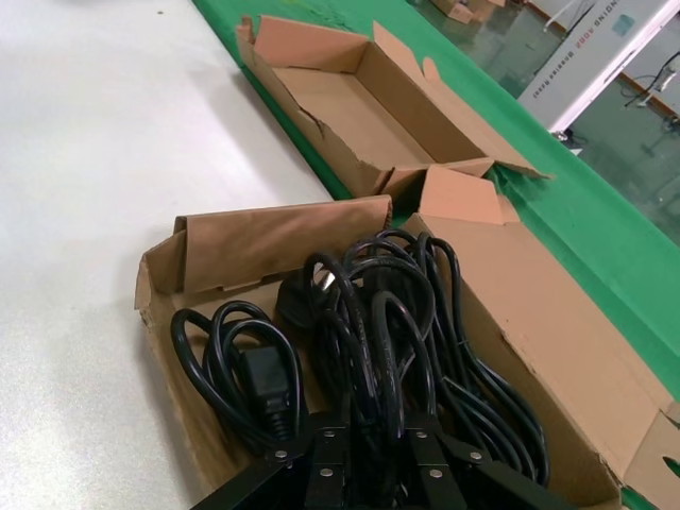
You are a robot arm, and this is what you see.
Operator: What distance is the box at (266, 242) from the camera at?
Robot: About 27.0 centimeters.
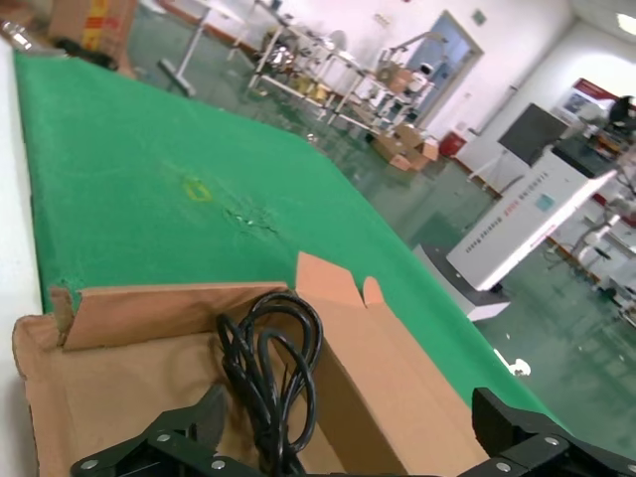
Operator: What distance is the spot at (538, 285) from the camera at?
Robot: About 422.8 centimeters.
